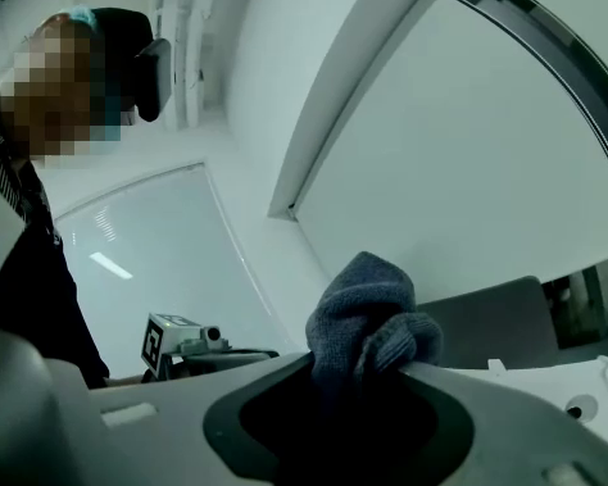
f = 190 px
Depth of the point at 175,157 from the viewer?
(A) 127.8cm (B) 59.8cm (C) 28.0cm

(A) 127.8cm

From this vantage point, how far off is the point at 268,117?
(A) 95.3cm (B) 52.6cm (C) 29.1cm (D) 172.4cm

(A) 95.3cm

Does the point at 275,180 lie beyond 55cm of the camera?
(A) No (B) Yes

(B) Yes

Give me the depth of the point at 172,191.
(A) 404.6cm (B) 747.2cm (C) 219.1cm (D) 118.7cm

(D) 118.7cm

